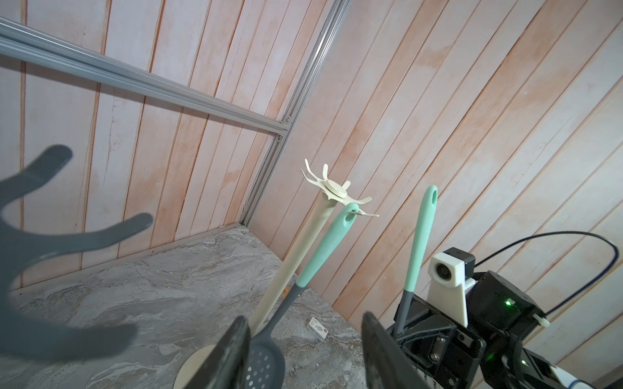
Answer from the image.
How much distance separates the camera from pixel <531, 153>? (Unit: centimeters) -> Maybe 52 centimeters.
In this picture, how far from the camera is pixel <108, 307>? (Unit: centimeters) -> 40 centimeters.
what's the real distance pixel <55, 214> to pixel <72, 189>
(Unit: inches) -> Approximately 2 inches.
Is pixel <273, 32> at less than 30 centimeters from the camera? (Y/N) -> N
